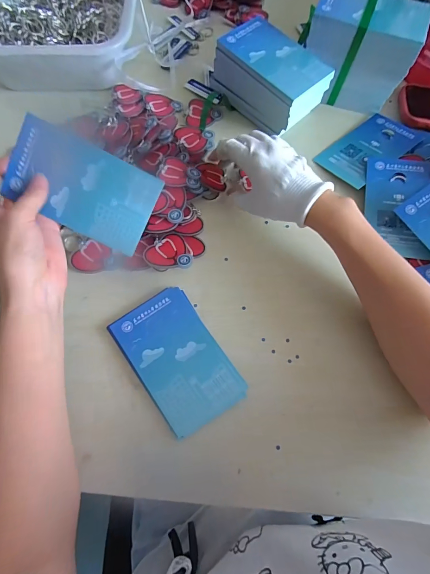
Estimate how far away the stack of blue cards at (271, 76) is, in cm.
43.7
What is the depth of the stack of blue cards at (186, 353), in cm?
33.4
